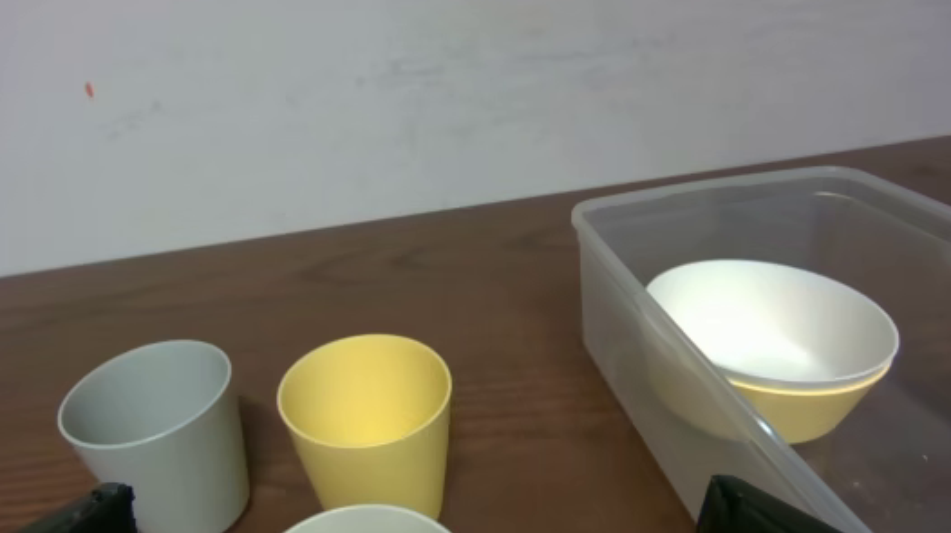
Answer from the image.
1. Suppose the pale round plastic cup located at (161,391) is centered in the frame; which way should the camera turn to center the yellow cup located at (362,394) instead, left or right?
right
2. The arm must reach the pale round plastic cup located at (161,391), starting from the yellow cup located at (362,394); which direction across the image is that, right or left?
left
